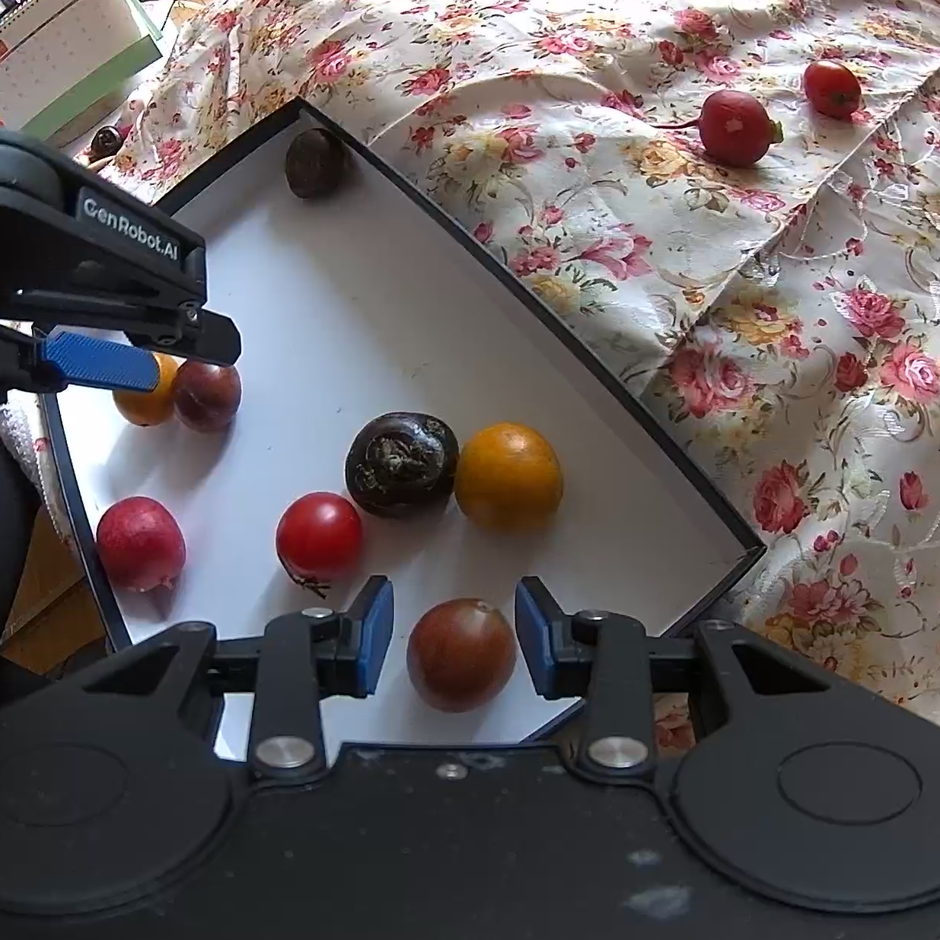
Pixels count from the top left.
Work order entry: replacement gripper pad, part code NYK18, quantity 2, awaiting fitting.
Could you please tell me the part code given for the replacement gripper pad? Part code NYK18
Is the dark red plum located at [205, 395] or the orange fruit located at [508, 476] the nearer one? the orange fruit
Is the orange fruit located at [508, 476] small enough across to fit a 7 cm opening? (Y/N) Y
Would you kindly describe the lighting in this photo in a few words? Bright, with soft shadows
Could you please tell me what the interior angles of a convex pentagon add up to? The interior angles of a convex pentagon add up to 540 degrees.
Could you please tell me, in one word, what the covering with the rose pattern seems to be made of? Fabric
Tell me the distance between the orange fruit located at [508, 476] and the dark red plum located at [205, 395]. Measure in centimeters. 14.0 cm
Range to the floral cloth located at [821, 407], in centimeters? 17.5 cm
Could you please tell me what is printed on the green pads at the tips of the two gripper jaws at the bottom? The pads on those gripper jaws are blue rather than green, and no printing is visible on them.
